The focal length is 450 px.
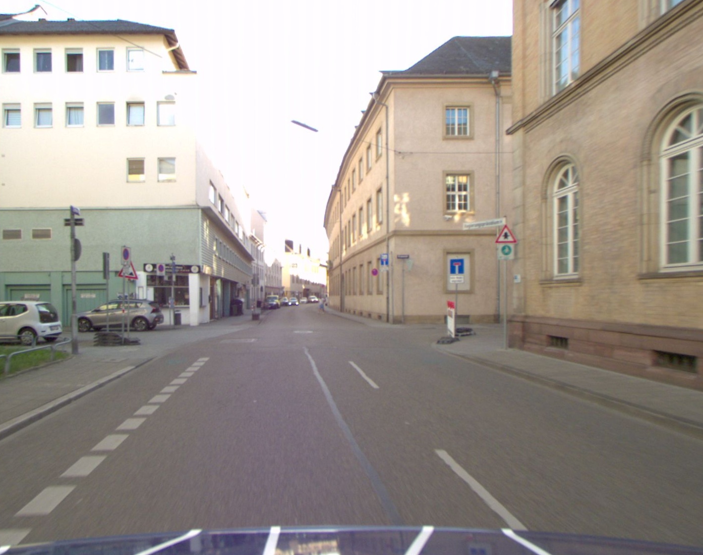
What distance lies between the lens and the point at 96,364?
10.2 m

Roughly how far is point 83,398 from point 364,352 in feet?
24.7

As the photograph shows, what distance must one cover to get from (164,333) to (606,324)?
52.8 feet

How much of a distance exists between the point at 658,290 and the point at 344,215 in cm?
3721

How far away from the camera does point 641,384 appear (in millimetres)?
8475

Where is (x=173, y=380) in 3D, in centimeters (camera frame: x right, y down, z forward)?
(-367, 211, 859)

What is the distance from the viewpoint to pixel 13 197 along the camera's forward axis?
21.4m

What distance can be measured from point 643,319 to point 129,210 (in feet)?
72.3

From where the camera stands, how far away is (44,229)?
21.7 meters

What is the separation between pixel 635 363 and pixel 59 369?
1146 centimetres

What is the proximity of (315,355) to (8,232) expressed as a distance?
2111cm

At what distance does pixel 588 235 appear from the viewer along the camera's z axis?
33.7ft

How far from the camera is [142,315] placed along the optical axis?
18952 mm

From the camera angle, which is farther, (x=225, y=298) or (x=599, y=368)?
(x=225, y=298)

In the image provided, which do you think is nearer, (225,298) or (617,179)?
(617,179)

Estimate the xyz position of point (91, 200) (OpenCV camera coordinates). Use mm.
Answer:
(-13893, -4086, 22155)

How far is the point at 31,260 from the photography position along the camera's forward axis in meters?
21.5

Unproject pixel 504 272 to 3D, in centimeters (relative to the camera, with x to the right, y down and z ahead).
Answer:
(770, -21, 2558)

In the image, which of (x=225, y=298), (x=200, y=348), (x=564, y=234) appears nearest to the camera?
(x=564, y=234)

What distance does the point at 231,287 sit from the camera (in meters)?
37.1

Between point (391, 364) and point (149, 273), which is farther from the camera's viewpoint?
point (149, 273)

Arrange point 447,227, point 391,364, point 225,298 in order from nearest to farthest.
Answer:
1. point 391,364
2. point 447,227
3. point 225,298

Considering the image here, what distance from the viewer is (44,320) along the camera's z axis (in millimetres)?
13422
